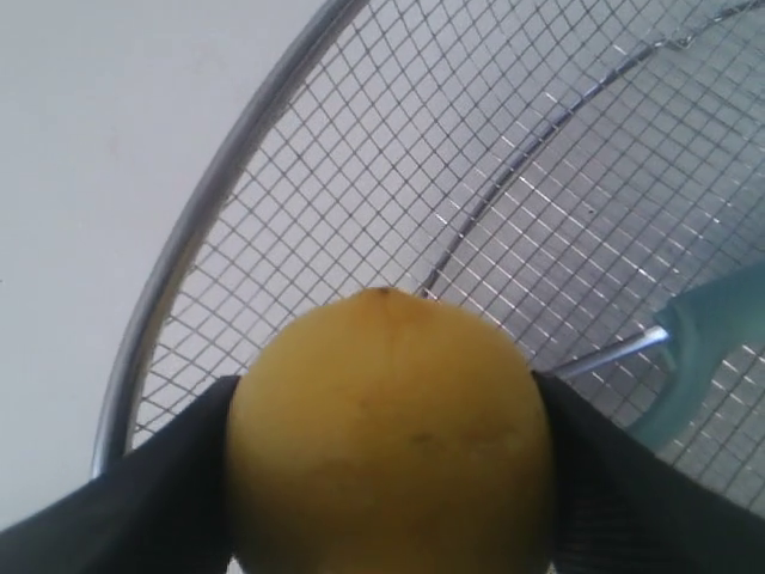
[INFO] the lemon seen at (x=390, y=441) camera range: 82 millimetres
